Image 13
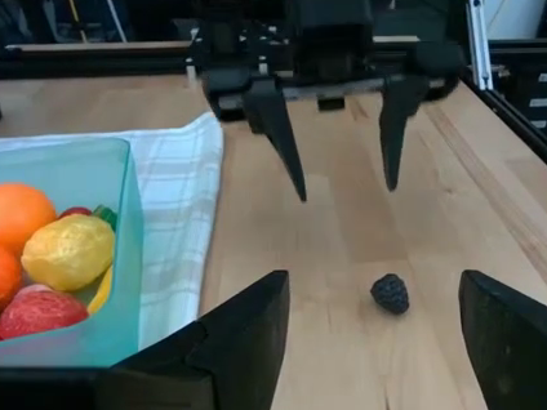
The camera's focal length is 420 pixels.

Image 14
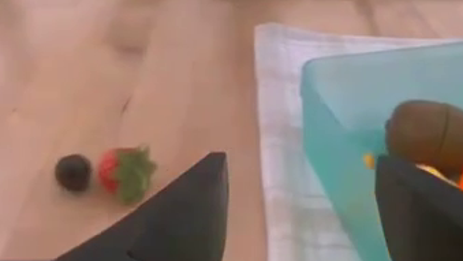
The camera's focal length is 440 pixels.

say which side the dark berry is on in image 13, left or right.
right
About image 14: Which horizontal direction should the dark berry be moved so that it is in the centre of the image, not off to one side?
right
